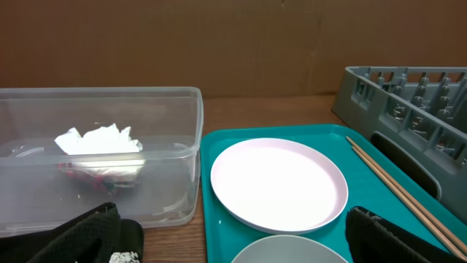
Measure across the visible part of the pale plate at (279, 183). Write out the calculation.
Physical size ≈ 18.2 cm
Edges: (212, 183), (347, 188)
Apparent size = √((347 - 212)² + (188 - 183)²) = 135 px
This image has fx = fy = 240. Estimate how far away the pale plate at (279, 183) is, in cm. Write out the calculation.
Distance = focal length · physical size / apparent size = 240 · 18.2 / 135 = 32.4 cm
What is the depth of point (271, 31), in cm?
55.5
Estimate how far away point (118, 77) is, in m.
0.557
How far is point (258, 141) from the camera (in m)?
0.405
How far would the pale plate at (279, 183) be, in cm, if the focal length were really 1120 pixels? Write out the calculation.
Distance = focal length · physical size / apparent size = 1120 · 18.2 / 135 = 151.0 cm
